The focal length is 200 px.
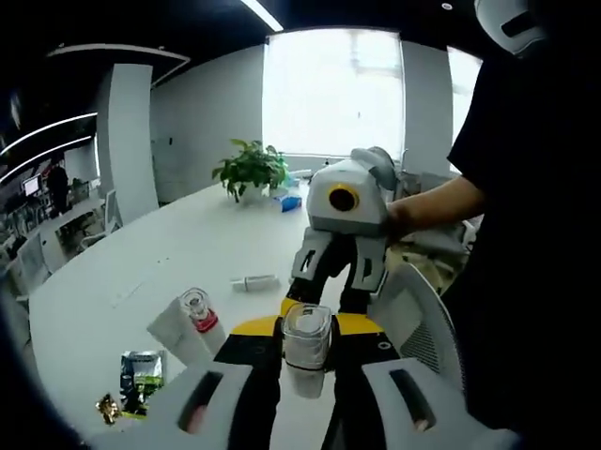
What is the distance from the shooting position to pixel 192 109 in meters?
2.392

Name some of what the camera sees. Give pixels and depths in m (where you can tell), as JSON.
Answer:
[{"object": "upright red-based bottle", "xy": [200, 312], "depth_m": 0.218}, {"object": "white tube", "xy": [256, 283], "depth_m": 0.459}, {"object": "worktop", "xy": [141, 272], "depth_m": 0.466}, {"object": "clear bottle", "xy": [306, 345]}]

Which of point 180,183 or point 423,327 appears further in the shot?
point 180,183

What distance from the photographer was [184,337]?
183 mm

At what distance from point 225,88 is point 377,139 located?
2.192 meters

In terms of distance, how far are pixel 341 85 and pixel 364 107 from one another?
0.392 m

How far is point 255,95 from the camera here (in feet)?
7.109

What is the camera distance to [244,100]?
7.297ft

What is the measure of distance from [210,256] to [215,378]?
0.603m

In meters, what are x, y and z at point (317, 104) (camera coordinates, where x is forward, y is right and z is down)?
(2.111, 0.166, -1.474)

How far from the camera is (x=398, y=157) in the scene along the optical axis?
83.51 inches

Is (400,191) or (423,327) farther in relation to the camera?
(400,191)

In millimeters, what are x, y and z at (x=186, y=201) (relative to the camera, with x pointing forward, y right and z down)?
(1132, -771, -156)

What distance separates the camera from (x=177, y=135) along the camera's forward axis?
2619 millimetres

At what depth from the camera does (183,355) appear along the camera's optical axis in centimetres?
17.7

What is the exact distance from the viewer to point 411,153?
2.005 metres

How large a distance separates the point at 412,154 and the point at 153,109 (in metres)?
4.436

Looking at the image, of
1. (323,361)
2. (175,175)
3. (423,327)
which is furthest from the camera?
(175,175)
